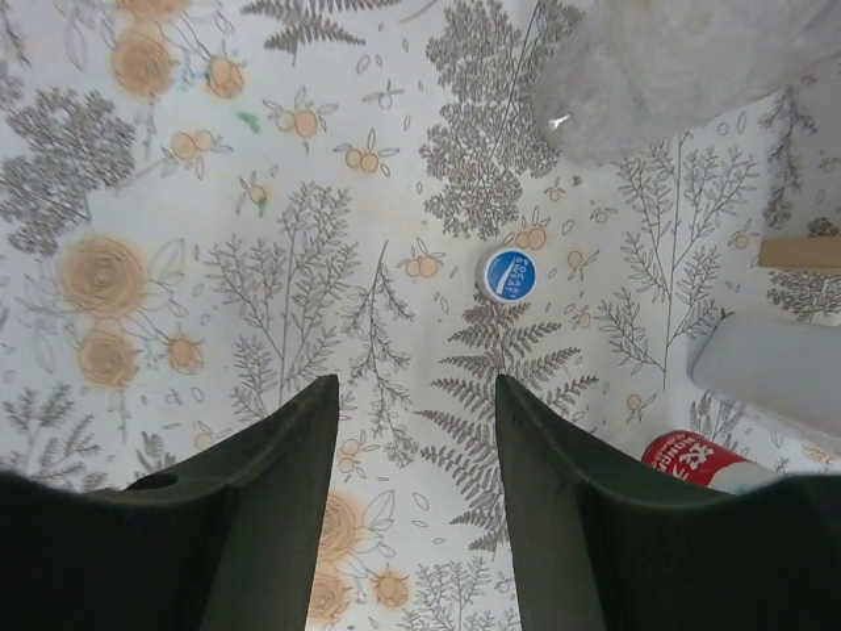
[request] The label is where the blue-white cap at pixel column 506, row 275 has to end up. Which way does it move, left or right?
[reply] right
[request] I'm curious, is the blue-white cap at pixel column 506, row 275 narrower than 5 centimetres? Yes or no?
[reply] yes
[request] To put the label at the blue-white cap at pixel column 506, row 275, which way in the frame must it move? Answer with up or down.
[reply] up
